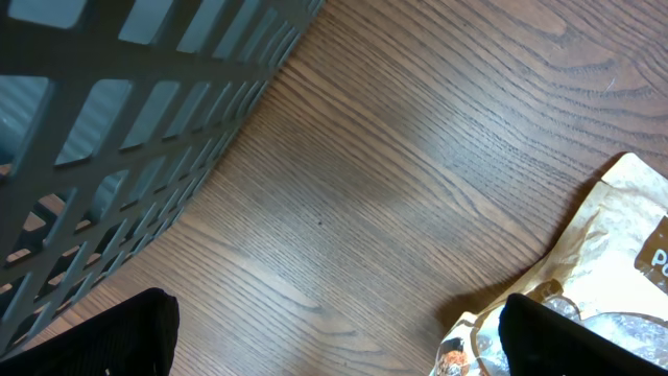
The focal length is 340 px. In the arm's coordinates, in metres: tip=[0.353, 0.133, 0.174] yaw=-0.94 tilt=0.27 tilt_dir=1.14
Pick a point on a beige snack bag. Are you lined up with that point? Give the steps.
Beige snack bag: at (597, 280)
Spot straight below the gripper: (364, 181)
Gap right in the picture ≈ 0.164 m
Gap up in the picture ≈ -0.057 m
Picture right, in the arm's axes = (cos(yaw), sin(yaw)) = (cos(-0.94), sin(-0.94)) = (0.590, -0.808)
Picture up, in the arm's axes = (-sin(yaw), cos(yaw)) = (0.808, 0.590)
Move = gap right × picture right + gap up × picture up = 0.164 × (0.590, -0.808) + (-0.057) × (0.808, 0.590) = (0.051, -0.166) m
Goal = tip + move = (0.353, 0.133) + (0.051, -0.166) = (0.404, -0.033) m
Distance to move = √(0.051² + (-0.166)²) = 0.174 m
Lined up (within 0.02 m)? 0.174 ≥ 0.02, so no
